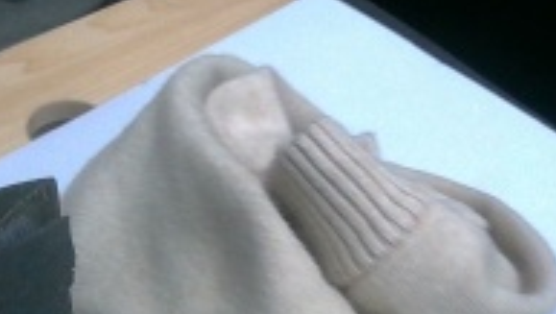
(1) Estimate the distance from the camera to the surface at 367,295. No need to be exact.
Solution: 172 millimetres
(2) Of the sweater at 240,312 and the surface at 96,27, which sits deeper in the scene?
Solution: the surface at 96,27
(3) Which object, the surface at 197,237 or the surface at 108,90, has more distance to the camera?
Solution: the surface at 108,90
(4) Distance of the surface at 211,266 from the lens? No need to be exact.
Solution: 179 millimetres
(5) What's the camera depth reading for the surface at 358,122? No need to be exact.
Solution: 433 millimetres
(6) Work out how far the surface at 445,113 is from the camera's viewpoint. No need to be exact.
Solution: 459 millimetres
(7) how far is the sweater at 240,312 from the surface at 108,90 in real life
No need to be exact.
Solution: 291 millimetres
(8) Give an estimate of the distance between the surface at 445,113 and the surface at 358,122. No need to be exact.
Solution: 73 millimetres
